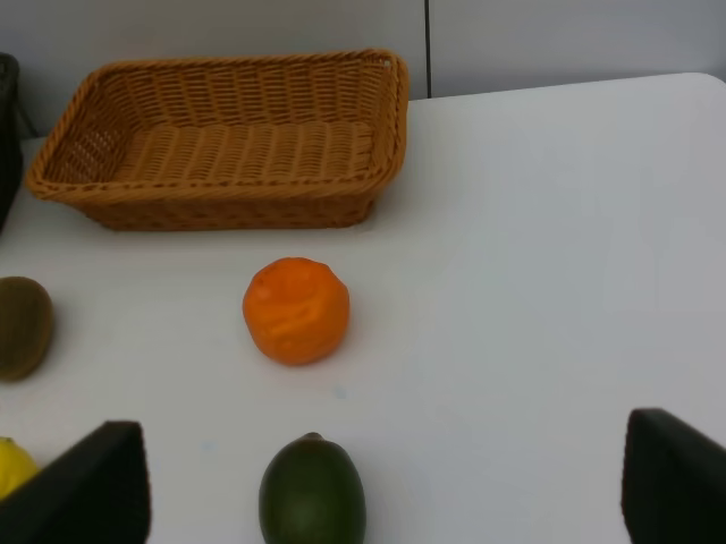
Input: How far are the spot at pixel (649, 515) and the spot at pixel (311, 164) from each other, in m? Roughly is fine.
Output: ~0.53 meters
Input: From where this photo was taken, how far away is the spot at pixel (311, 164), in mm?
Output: ~616 millimeters
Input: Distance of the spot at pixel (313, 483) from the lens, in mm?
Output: ~346 millimeters
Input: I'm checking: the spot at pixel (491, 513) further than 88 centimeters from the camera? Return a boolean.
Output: False
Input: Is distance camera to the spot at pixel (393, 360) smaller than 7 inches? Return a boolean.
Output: False
